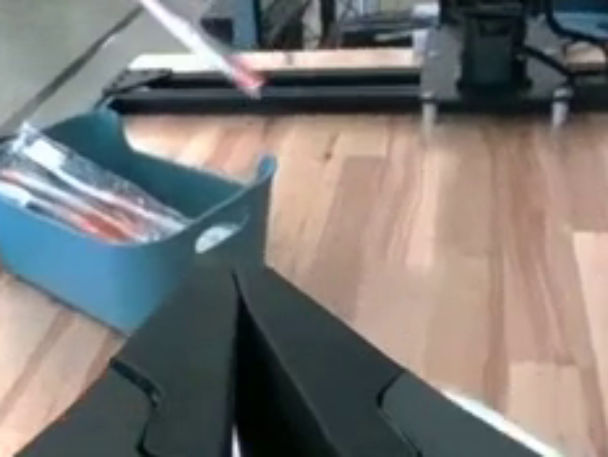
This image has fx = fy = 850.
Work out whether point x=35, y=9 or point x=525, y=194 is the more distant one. The farther one is point x=35, y=9.
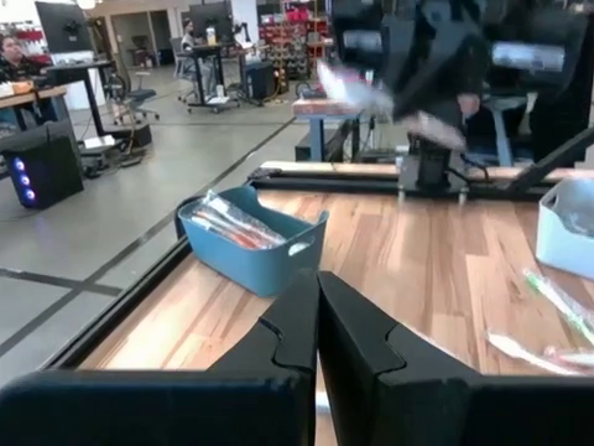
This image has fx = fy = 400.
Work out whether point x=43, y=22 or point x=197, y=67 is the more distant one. The farther one is point x=197, y=67.
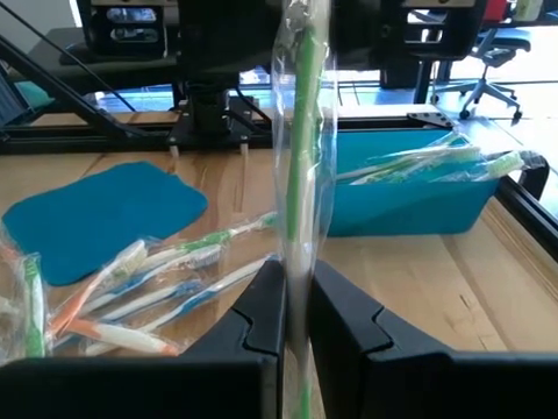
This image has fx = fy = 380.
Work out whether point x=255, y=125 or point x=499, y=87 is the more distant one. The farther one is point x=499, y=87.
